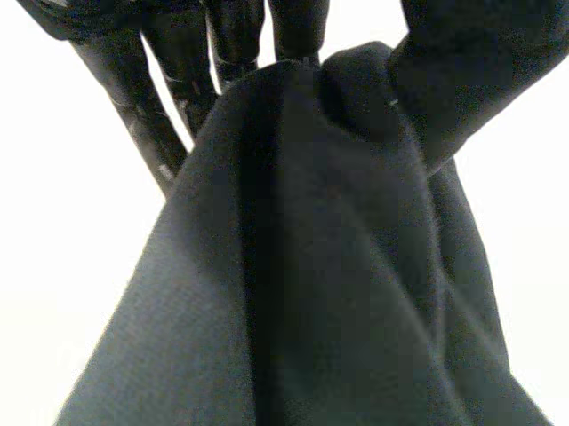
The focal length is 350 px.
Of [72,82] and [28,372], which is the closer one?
[28,372]

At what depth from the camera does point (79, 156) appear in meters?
0.60

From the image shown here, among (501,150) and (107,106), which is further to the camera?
(107,106)

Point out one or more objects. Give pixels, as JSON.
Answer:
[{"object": "dark navy woven cloth", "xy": [310, 293]}]

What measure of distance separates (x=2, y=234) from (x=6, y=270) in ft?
0.18

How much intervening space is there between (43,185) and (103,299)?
0.21 m

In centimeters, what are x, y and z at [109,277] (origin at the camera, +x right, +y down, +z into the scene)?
(-29.0, 10.2, 57.4)

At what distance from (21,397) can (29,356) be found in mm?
55

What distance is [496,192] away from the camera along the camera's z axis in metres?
0.44

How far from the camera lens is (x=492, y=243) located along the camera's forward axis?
386 mm

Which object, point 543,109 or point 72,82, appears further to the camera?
point 72,82

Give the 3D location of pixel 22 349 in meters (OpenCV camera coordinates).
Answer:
(-0.392, 0.199, 0.516)

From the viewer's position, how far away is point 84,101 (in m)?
0.62

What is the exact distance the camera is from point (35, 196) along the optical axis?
1.853ft

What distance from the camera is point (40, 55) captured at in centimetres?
61.3

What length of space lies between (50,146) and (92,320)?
0.30m

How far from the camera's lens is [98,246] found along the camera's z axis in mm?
579

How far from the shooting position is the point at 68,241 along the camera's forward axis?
566mm
